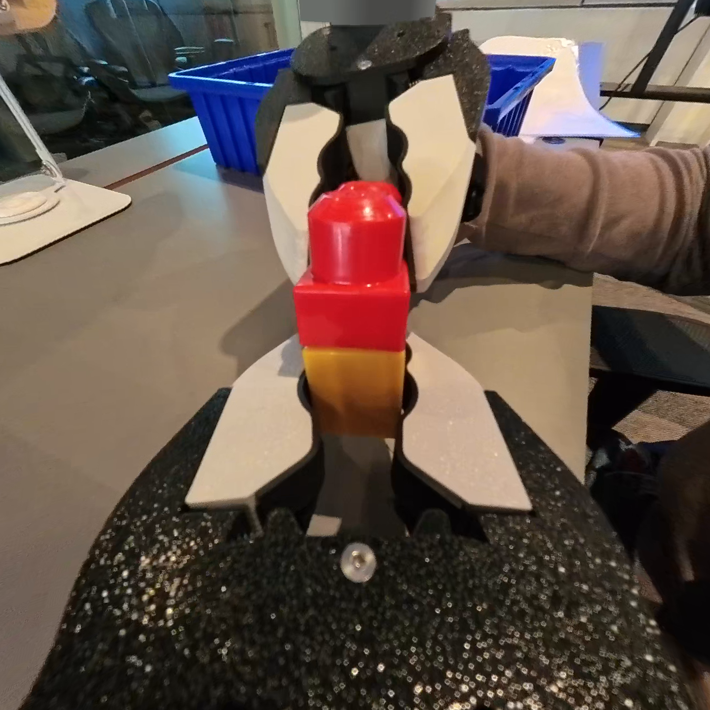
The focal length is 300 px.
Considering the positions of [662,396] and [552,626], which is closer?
[552,626]

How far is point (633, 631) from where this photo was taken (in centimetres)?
4.6

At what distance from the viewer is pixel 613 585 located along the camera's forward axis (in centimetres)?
5.1

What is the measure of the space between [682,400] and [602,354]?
1111 millimetres

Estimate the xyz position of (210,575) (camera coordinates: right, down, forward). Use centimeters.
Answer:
(-2.3, 3.5, 4.8)

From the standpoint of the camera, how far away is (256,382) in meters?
0.10

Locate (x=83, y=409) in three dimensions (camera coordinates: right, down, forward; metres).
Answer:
(-0.174, 0.035, 0.191)

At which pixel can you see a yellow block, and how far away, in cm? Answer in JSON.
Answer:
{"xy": [353, 391], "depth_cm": 9.7}

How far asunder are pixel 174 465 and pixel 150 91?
3647 millimetres

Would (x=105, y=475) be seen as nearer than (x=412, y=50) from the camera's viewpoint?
No

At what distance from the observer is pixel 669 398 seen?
99.0 cm

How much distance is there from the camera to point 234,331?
232 mm

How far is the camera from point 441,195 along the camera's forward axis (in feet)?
0.32

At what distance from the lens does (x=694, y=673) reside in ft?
0.42

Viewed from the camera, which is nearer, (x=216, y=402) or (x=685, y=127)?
(x=216, y=402)

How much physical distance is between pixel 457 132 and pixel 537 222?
16.1 cm

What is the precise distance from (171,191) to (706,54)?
152.49 inches

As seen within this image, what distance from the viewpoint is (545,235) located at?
233mm
